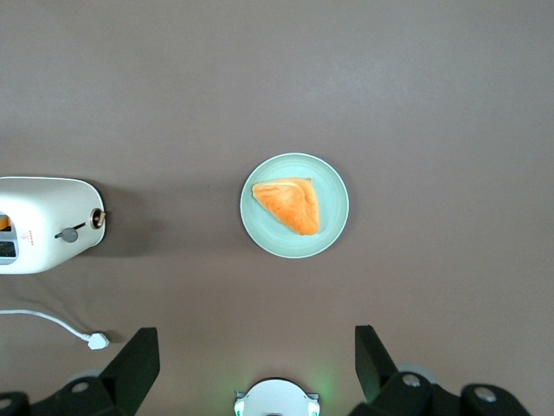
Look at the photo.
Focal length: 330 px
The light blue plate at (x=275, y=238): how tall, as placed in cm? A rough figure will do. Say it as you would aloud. Two centimetres.
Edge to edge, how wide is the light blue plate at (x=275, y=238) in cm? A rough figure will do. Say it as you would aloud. Twenty centimetres.
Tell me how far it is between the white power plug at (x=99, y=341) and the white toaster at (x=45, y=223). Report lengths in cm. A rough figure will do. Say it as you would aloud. Thirty-two centimetres.
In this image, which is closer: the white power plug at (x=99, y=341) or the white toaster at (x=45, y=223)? The white toaster.
